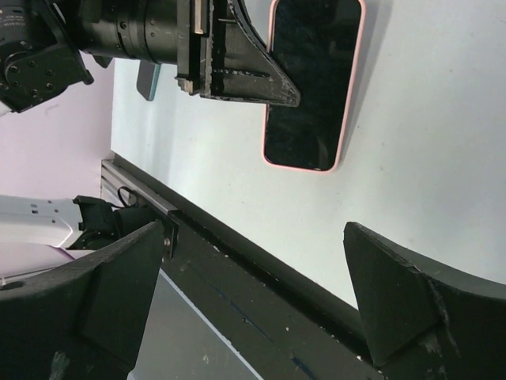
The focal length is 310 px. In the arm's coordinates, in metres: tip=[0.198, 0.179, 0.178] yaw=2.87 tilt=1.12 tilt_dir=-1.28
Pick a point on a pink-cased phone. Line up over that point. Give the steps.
Pink-cased phone: at (343, 127)
Where the gripper would land: (398, 208)
Gap right in the picture ≈ -0.043 m
Gap up in the picture ≈ 0.072 m
Picture right, in the arm's axes = (cos(yaw), sin(yaw)) = (cos(2.87), sin(2.87)) = (-0.963, 0.268)
Picture up, in the arm's axes = (-sin(yaw), cos(yaw)) = (-0.268, -0.963)
Move = gap right · picture right + gap up · picture up = -0.043 · (-0.963, 0.268) + 0.072 · (-0.268, -0.963) = (0.022, -0.081) m
Goal = tip + move = (0.198, 0.179) + (0.022, -0.081) = (0.220, 0.098) m
Length of the move = √(0.022² + (-0.081)²) = 0.084 m
Lined up before moving (within 0.02 m)? 0.084 ≥ 0.02, so no
